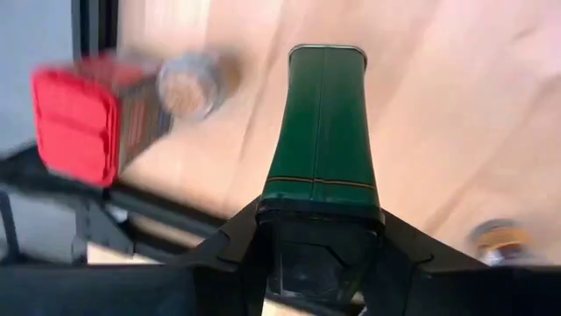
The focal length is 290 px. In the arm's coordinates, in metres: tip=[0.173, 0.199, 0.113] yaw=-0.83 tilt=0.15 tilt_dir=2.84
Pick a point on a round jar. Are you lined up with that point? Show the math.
Round jar: pixel (187, 85)
Going straight down, the gripper lands at: (309, 210)
Gap right in the picture ≈ -0.071 m
Gap up in the picture ≈ 0.036 m
Picture right, in the arm's axes = (cos(yaw), sin(yaw)) = (cos(-0.83), sin(-0.83)) = (0.675, -0.738)
Picture up, in the arm's axes = (-sin(yaw), cos(yaw)) = (0.738, 0.675)
Move = gap right × picture right + gap up × picture up = -0.071 × (0.675, -0.738) + 0.036 × (0.738, 0.675) = (-0.021, 0.077) m
Goal = tip + move = (0.173, 0.199) + (-0.021, 0.077) = (0.152, 0.276) m
Distance to move = √((-0.021)² + 0.077²) = 0.080 m
Lined up (within 0.02 m)? 0.080 ≥ 0.02, so no
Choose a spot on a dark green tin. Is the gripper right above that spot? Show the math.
Dark green tin: pixel (323, 114)
Going straight down, the gripper lands at: (309, 210)
Gap right in the picture ≈ 0.004 m
Gap up in the picture ≈ 0.038 m
Picture right, in the arm's axes = (cos(yaw), sin(yaw)) = (cos(-0.83), sin(-0.83)) = (0.675, -0.738)
Picture up, in the arm's axes = (-sin(yaw), cos(yaw)) = (0.738, 0.675)
Move = gap right × picture right + gap up × picture up = 0.004 × (0.675, -0.738) + 0.038 × (0.738, 0.675) = (0.031, 0.023) m
Goal = tip + move = (0.173, 0.199) + (0.031, 0.023) = (0.204, 0.222) m
Distance to move = √(0.031² + 0.023²) = 0.039 m
Lined up (within 0.02 m)? 0.039 ≥ 0.02, so no
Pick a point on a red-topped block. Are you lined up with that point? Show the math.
Red-topped block: pixel (75, 123)
Going straight down, the gripper lands at: (309, 210)
Gap right in the picture ≈ -0.127 m
Gap up in the picture ≈ 0.020 m
Picture right, in the arm's axes = (cos(yaw), sin(yaw)) = (cos(-0.83), sin(-0.83)) = (0.675, -0.738)
Picture up, in the arm's axes = (-sin(yaw), cos(yaw)) = (0.738, 0.675)
Move = gap right × picture right + gap up × picture up = -0.127 × (0.675, -0.738) + 0.020 × (0.738, 0.675) = (-0.071, 0.107) m
Goal = tip + move = (0.173, 0.199) + (-0.071, 0.107) = (0.102, 0.306) m
Distance to move = √((-0.071)² + 0.107²) = 0.128 m
Lined up (within 0.02 m)? 0.128 ≥ 0.02, so no
